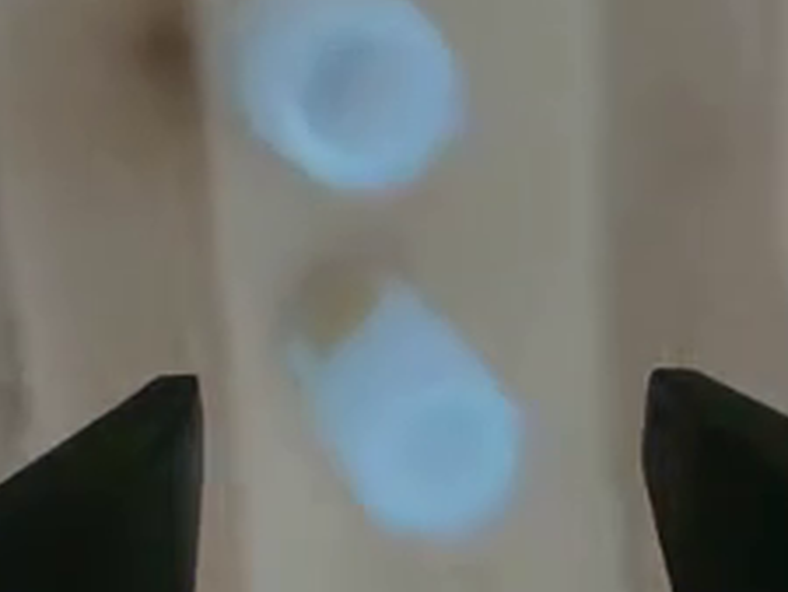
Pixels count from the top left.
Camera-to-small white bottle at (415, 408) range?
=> Approx. 20.0 cm
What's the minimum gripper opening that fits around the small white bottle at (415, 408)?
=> Approx. 3.2 cm
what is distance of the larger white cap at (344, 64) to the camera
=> Approx. 17.8 cm
